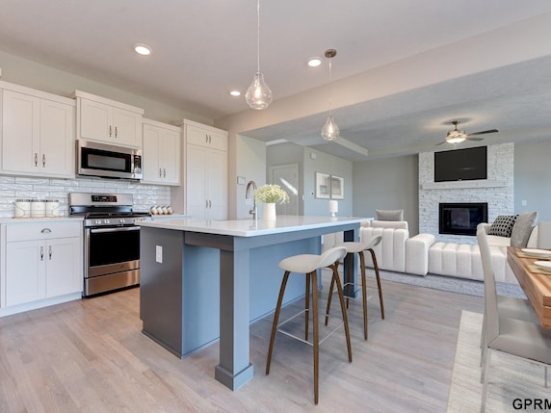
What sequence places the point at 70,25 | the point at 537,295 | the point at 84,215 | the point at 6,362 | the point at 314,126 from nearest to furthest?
the point at 537,295
the point at 6,362
the point at 70,25
the point at 84,215
the point at 314,126

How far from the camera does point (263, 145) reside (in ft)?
17.2

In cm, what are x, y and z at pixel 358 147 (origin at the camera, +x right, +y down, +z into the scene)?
(231, -164, 763)

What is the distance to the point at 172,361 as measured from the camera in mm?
1853

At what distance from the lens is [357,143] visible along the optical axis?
7.45 meters

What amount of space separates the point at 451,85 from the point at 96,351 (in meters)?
3.99

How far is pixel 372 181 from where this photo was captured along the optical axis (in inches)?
349

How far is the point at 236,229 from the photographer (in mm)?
1581

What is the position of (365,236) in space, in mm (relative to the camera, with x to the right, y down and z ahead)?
(1462, 487, 4464)

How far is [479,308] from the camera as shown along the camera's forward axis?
287 centimetres

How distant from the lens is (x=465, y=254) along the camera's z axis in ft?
12.7

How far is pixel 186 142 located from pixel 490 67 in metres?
3.79

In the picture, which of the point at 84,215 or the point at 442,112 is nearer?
the point at 84,215

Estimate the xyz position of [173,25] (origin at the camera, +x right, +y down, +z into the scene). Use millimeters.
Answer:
(-938, -1665, 2475)

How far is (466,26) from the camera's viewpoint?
249 cm

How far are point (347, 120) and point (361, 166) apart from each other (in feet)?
17.8

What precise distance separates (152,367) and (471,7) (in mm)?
3641

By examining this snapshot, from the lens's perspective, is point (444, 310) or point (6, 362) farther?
point (444, 310)

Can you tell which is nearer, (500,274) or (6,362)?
(6,362)

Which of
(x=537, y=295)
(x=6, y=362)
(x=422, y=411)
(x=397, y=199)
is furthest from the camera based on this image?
(x=397, y=199)

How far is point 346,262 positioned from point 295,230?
148cm

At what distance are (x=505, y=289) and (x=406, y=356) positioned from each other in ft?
8.12

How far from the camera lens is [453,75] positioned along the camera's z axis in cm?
272
